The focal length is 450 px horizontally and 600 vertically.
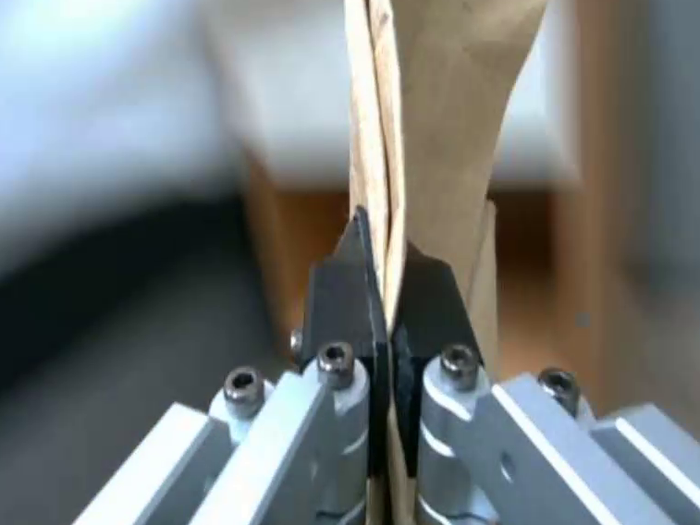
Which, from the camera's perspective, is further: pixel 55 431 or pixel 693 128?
pixel 693 128

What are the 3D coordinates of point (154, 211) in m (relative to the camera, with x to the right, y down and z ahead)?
(-0.228, -0.045, 0.518)

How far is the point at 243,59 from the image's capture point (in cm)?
56.4

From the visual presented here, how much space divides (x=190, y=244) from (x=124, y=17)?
20.5 centimetres

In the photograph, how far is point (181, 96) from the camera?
513mm

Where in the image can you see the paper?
(439, 66)

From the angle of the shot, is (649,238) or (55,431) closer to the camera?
(55,431)

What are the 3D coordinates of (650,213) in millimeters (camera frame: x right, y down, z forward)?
(416, -51, 626)

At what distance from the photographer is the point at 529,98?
389 mm

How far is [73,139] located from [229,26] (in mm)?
212

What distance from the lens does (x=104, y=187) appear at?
0.464m

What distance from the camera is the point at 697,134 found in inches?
22.20

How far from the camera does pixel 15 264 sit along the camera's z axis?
1.389ft

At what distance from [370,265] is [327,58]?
406 millimetres

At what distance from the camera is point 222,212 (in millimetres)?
581

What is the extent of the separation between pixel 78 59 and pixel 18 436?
0.287 m

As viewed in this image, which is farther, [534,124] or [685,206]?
[685,206]

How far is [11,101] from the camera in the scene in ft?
1.302
